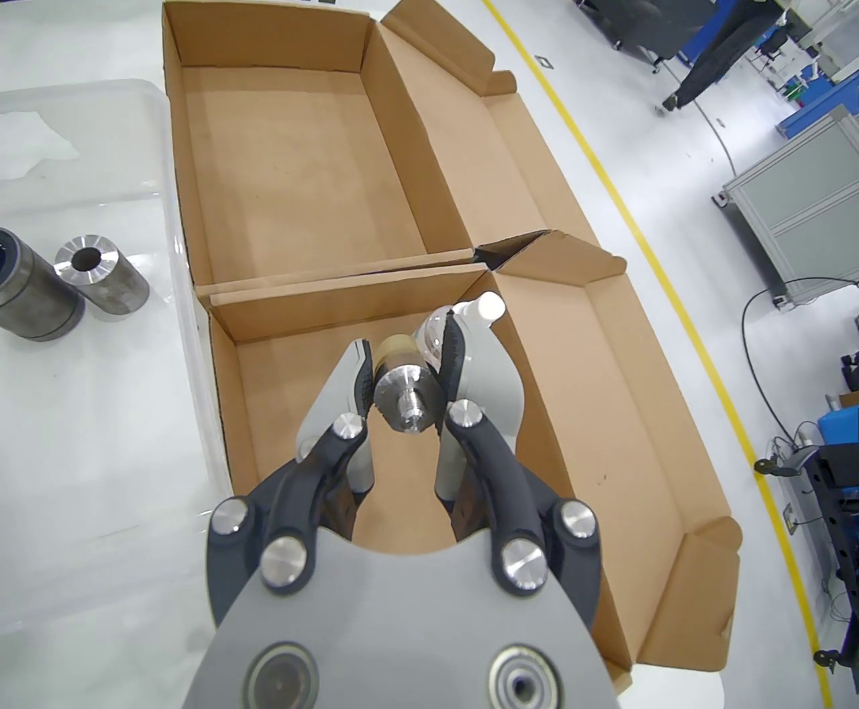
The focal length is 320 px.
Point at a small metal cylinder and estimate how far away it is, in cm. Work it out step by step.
Location: (90, 262)
Edges: (84, 294), (123, 254)
Size in the image = sqrt((123 - 84)**2 + (294 - 254)**2) = 56 px
Real size ~ 3.6 cm
Depth = focal length * real size / size in the image = 320 * 3.6 / 56 = 20.6 cm
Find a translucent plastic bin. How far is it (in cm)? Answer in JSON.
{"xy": [115, 476], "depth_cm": 20.7}
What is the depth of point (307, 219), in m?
0.311
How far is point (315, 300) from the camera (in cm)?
23.3
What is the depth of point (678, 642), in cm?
21.3
